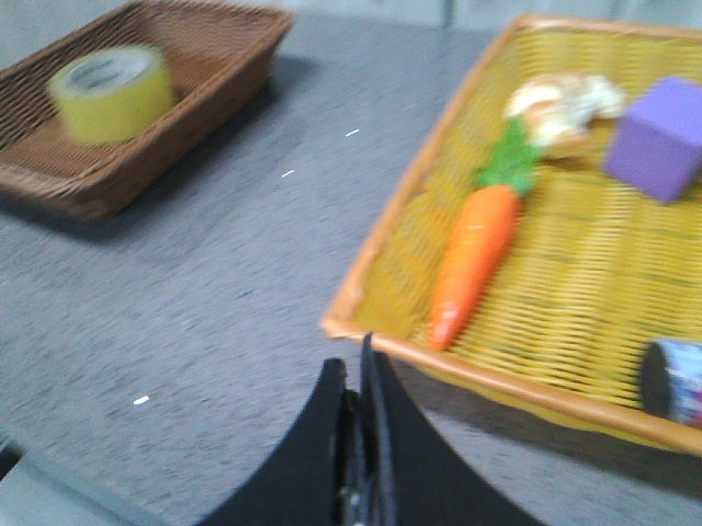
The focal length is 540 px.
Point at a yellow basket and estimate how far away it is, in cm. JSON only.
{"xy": [598, 276], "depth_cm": 37.3}
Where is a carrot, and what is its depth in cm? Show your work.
Position in the image: (480, 236)
Opposite edges: (446, 256), (490, 275)
Size in pixels = √((490 - 446)² + (275 - 256)²) = 48 px
Real size ≈ 3.2 cm
Depth = focal length × real size / size in pixels = 540 × 3.2 / 48 = 36.0 cm
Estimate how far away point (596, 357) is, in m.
0.329
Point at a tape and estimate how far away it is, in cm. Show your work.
Position in the image: (113, 92)
Opposite edges: (58, 113), (168, 76)
Size in pixels = √((168 - 58)² + (113 - 76)²) = 116 px
Real size ≈ 11.1 cm
Depth = focal length × real size / size in pixels = 540 × 11.1 / 116 = 51.7 cm
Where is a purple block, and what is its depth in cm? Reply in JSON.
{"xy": [656, 147], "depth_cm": 39.4}
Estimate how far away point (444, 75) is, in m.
0.616
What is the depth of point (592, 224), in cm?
41.1
